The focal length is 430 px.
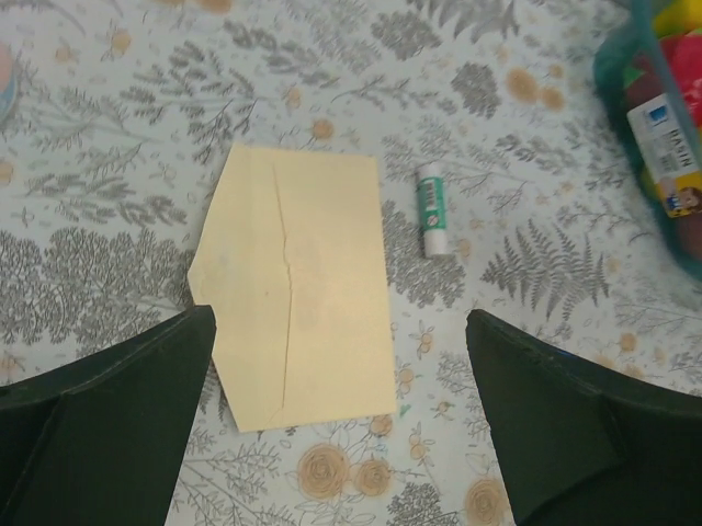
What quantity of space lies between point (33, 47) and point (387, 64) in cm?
28.8

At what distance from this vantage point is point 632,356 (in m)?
0.438

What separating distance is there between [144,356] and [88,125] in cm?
28.5

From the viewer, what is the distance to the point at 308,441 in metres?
0.322

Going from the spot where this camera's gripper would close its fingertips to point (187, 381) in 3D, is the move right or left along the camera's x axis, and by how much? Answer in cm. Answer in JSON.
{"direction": "left", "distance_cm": 4.4}

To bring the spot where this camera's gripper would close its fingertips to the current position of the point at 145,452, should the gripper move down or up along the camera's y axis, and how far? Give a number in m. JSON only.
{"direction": "down", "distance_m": 0.025}

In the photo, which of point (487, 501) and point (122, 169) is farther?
point (487, 501)

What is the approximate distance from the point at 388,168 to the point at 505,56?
0.670 ft

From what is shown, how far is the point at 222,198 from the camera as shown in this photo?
334mm

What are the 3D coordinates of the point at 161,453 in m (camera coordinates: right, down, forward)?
(-0.046, 0.047, 0.109)

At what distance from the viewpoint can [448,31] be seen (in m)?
0.439

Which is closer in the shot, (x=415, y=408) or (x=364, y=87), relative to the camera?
(x=415, y=408)

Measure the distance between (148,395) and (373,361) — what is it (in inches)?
10.30

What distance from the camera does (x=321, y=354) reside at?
33.6 centimetres

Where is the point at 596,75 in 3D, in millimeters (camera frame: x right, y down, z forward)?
(293, -222, 491)

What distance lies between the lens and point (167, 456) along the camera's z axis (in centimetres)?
11.3

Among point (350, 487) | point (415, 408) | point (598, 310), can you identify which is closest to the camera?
point (350, 487)

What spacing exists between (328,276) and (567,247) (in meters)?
0.258

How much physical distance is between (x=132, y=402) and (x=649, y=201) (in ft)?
1.856

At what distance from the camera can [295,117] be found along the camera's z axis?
36.6 cm

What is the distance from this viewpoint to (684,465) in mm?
56

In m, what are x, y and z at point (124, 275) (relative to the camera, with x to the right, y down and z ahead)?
(-0.154, 0.006, 0.302)

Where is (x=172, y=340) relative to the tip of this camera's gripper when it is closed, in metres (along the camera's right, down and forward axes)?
(-0.044, 0.002, -0.034)

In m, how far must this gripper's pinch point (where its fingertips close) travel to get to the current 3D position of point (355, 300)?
0.205

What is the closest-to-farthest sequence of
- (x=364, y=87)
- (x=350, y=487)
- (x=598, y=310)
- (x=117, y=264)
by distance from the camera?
(x=117, y=264)
(x=350, y=487)
(x=364, y=87)
(x=598, y=310)

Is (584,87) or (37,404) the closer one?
(37,404)

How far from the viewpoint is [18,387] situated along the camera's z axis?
80 millimetres
